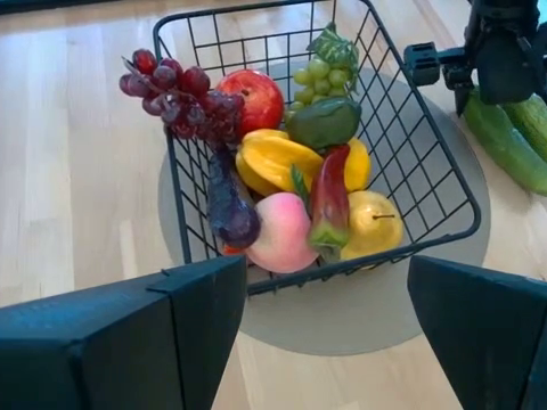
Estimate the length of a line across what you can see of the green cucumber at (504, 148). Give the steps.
True span ≈ 4.2 cm
Edges: (492, 159), (521, 135)
Apparent span = √((521 − 492)² + (159 − 135)²) = 38 px
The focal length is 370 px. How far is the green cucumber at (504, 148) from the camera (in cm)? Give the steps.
Distance = focal length × true span ÷ apparent span = 370 × 4.2 ÷ 38 = 40.9 cm
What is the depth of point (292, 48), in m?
0.524
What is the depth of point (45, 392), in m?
0.040
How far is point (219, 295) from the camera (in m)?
0.086
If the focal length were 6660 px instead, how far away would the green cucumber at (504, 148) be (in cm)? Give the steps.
Distance = focal length × true span ÷ apparent span = 6660 × 4.2 ÷ 38 = 736.1 cm
